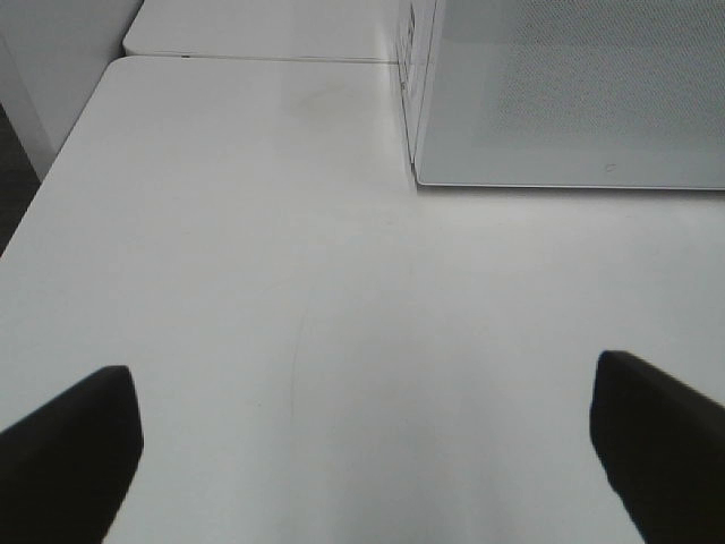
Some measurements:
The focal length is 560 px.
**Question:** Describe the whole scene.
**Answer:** A smooth, pale surface fills most of the view, with nothing lying loose on it. A grey, boxy object stands at the upper right, and another pale panel is at the back. The dark tips of the gripper show at the lower left and lower right.

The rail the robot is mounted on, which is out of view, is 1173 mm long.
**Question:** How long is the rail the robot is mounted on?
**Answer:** 1173 mm

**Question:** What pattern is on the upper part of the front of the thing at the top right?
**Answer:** Fine, closely spaced dots

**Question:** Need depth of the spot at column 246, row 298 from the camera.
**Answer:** 44.6 cm

